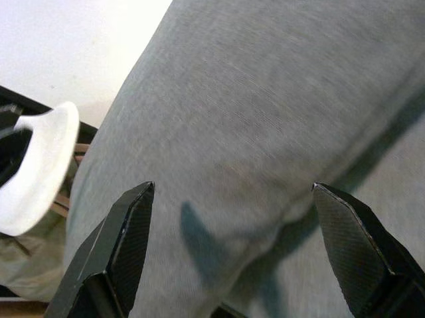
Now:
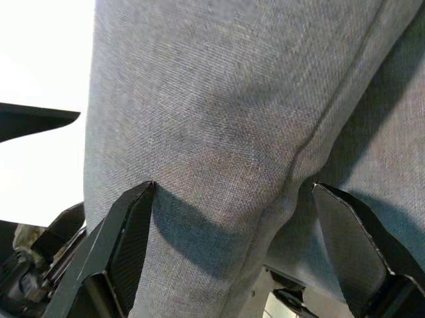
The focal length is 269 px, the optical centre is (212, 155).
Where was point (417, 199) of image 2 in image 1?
hidden
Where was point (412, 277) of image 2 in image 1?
on the gripper
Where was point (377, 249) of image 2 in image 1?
on the gripper
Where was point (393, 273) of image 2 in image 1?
on the gripper
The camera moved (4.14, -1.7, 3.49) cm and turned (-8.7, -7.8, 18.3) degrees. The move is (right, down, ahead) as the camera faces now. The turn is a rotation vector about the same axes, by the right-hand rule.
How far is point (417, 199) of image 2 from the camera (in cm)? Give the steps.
Same point in image 1: hidden, so can't triangulate
Estimated depth ≈ 11.1 cm
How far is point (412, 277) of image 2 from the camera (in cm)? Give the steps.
Same point in image 1: it moves with the camera, so can't triangulate
Estimated depth ≈ 6.5 cm
